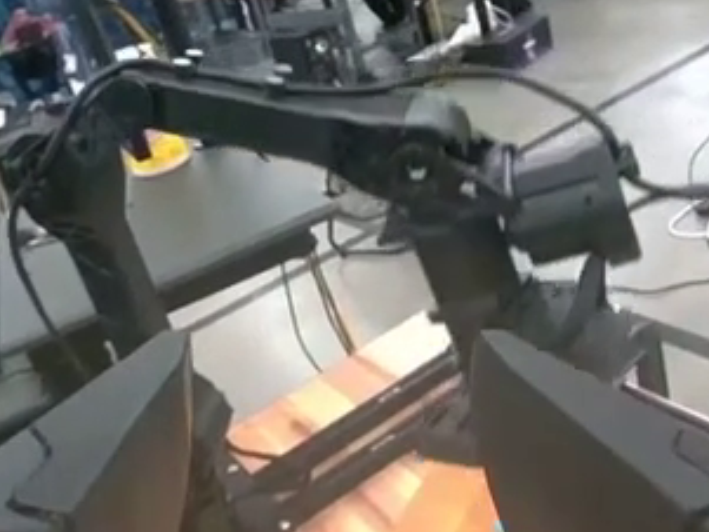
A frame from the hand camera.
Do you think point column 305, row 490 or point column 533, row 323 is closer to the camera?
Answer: point column 533, row 323
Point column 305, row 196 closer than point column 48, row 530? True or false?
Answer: false
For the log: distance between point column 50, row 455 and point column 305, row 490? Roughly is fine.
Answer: about 692 mm
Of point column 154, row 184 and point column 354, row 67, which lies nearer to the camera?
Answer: point column 154, row 184
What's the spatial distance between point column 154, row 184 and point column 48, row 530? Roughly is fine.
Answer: about 1288 mm
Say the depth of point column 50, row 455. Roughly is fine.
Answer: about 65 mm
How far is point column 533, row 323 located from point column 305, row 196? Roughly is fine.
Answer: about 592 mm
